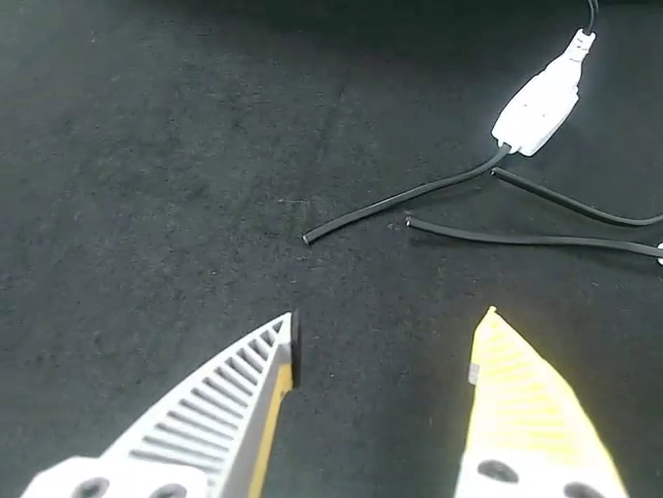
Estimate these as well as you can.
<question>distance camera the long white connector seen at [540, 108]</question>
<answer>Estimated at 264 millimetres.</answer>
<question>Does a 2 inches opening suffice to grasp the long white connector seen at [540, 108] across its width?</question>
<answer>yep</answer>
